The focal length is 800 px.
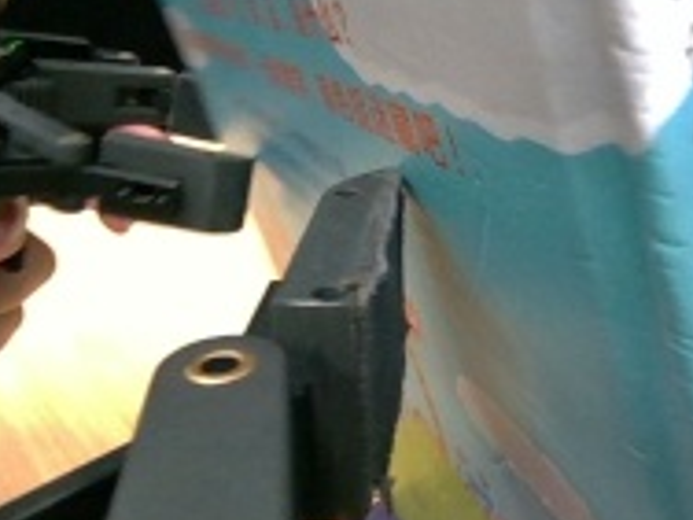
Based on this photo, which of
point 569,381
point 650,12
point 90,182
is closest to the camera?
point 650,12

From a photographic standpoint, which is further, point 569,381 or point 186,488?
point 569,381

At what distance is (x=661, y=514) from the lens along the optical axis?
78 millimetres

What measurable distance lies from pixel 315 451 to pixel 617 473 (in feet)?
0.106

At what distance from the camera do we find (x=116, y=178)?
0.739 feet

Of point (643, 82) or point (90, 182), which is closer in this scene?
point (643, 82)

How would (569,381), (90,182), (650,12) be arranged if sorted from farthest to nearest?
(90,182)
(569,381)
(650,12)

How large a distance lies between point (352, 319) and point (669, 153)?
0.109ft

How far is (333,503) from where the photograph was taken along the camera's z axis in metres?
0.081

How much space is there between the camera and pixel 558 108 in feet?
0.207

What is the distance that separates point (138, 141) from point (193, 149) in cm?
1.4

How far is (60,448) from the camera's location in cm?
37.9

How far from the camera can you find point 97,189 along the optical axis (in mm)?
225

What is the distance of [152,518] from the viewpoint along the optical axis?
2.27 inches

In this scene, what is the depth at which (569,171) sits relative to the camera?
0.066 m

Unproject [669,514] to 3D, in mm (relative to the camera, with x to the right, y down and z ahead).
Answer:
(32, 25, 76)

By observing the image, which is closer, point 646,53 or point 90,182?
point 646,53

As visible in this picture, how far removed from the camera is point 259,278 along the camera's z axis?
1.587ft

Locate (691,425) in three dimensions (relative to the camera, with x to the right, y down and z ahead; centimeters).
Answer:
(3.0, 1.5, 6.7)

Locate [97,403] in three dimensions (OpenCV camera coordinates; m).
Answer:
(-0.113, 0.067, 0.401)

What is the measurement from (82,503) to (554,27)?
5.6 centimetres

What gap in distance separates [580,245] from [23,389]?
0.386 metres

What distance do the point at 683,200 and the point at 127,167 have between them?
19.0 centimetres
